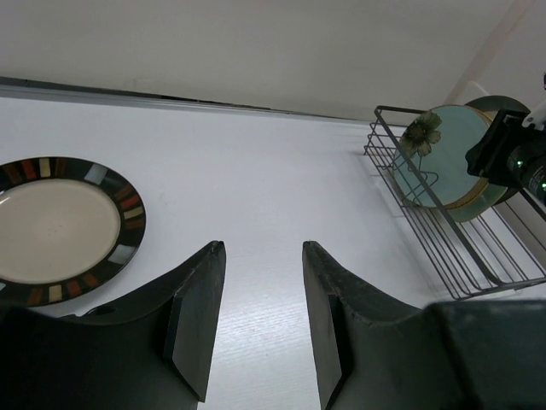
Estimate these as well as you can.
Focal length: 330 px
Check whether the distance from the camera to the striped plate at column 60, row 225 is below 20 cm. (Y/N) N.
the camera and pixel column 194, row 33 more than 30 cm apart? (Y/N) Y.
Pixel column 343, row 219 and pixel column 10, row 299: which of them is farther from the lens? pixel column 343, row 219
